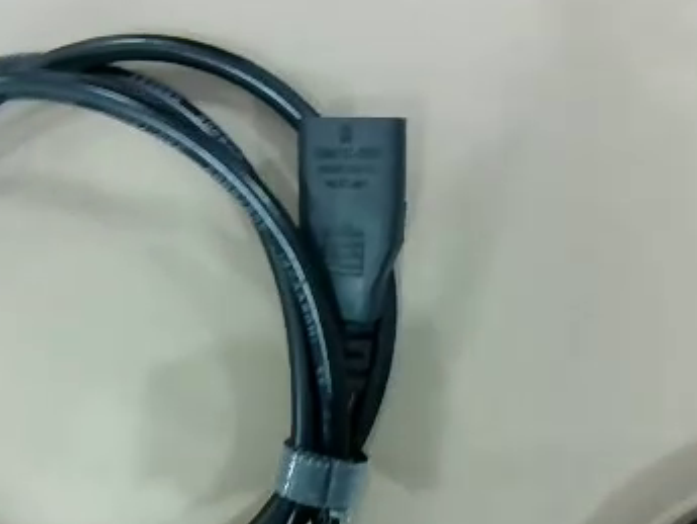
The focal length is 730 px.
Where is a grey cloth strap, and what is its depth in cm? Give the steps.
Pixel: (318, 480)
Opposite edges: (281, 475), (360, 490)
Size in the image = sqrt((360 - 281)**2 + (490 - 475)**2) = 80 px
Real size ~ 1.8 cm
Distance from the camera = focal length * real size / size in the image = 730 * 1.8 / 80 = 16.4 cm
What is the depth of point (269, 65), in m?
0.165
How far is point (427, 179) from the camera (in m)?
0.168
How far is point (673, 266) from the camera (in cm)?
16.8
